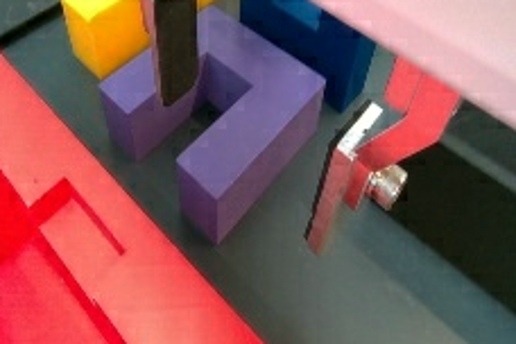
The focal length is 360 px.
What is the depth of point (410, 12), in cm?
6.1
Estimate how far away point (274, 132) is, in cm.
19.6
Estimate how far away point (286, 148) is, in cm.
21.3
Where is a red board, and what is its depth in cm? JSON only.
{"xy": [55, 293], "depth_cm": 17.2}
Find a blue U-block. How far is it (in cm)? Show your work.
Pixel: (340, 53)
Endpoints: (241, 0), (363, 82)
Span in the image = sqrt((363 - 241)^2 + (82 - 0)^2) = 147 px
True span ≈ 10.1 cm
Distance = focal length * true span / span in the image = 360 * 10.1 / 147 = 24.7 cm
